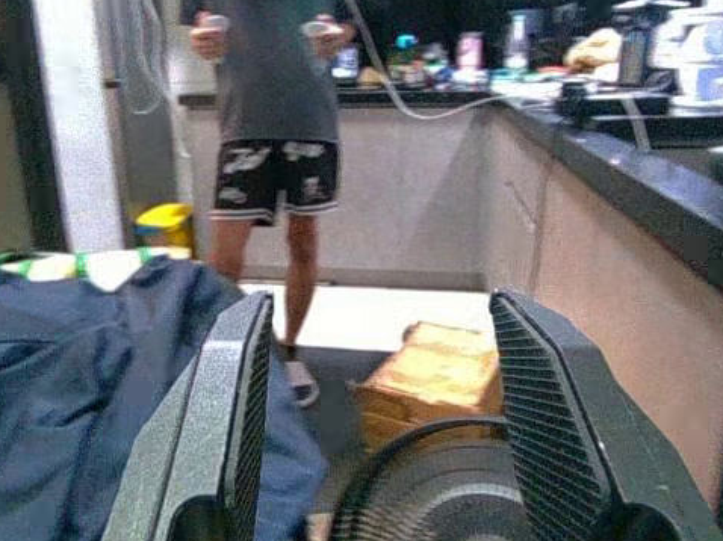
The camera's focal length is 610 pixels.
How far is the spot at pixel (257,304) from me, looking through this camera? Roughly is fine.
=> roughly 4 inches
Is the spot at pixel (226,508) set back farther from the camera than the spot at pixel (675,50)? True or false?
=> false
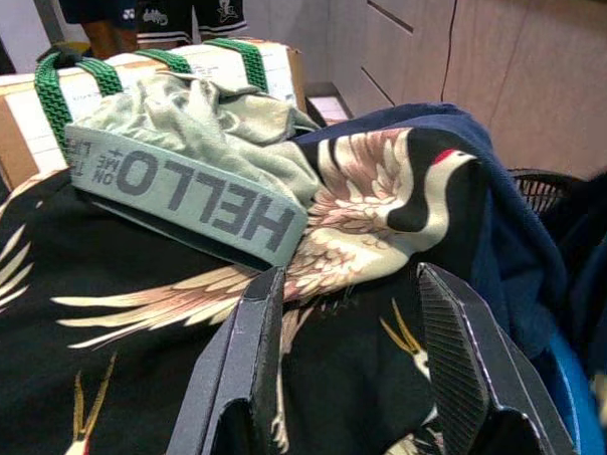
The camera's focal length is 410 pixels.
How far is the pale green garment at (198,179) from me, looking through this camera? Roughly is fine.
=> roughly 7 inches
